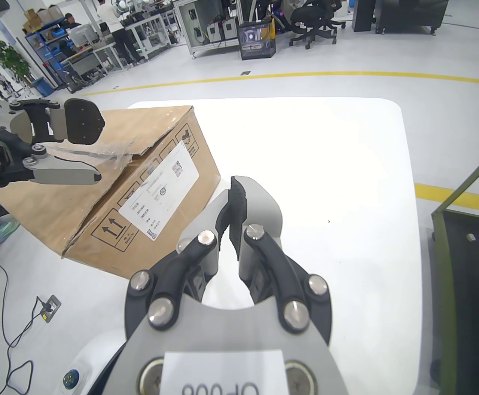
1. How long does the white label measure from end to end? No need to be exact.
Probably 123 millimeters.
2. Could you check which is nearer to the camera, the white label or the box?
Going with the box.
